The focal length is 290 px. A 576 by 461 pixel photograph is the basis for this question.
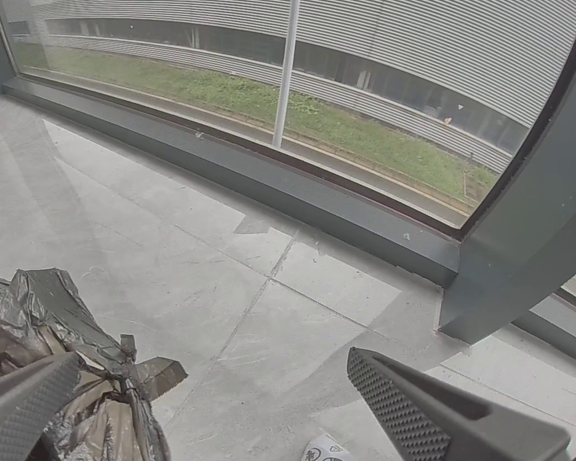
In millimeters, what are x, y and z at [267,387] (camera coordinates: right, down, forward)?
(-17, 189, 324)

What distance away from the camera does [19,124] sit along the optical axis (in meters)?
0.537

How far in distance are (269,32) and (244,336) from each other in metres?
0.426

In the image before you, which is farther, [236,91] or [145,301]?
[236,91]

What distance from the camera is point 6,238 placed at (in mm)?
343

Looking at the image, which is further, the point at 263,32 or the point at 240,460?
the point at 263,32

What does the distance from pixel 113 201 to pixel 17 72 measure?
840 millimetres

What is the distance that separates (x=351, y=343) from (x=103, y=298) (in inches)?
13.69

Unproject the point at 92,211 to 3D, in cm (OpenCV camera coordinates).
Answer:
(-34.0, -3.0, 42.2)

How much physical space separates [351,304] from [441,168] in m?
0.242

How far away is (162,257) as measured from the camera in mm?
401

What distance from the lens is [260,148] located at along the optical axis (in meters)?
0.524

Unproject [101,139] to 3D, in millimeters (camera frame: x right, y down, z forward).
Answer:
(-427, -214, 549)

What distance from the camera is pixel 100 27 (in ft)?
1.415

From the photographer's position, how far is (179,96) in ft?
1.677

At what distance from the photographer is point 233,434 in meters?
0.282

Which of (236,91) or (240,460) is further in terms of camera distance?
(236,91)

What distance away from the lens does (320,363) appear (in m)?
0.355

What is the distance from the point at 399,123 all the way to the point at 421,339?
0.306 meters

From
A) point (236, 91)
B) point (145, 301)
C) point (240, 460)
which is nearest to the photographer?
point (240, 460)

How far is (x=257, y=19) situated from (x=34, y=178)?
0.543 metres

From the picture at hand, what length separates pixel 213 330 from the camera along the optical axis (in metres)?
0.353

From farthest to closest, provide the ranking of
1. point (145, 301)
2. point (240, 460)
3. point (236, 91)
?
point (236, 91) → point (145, 301) → point (240, 460)
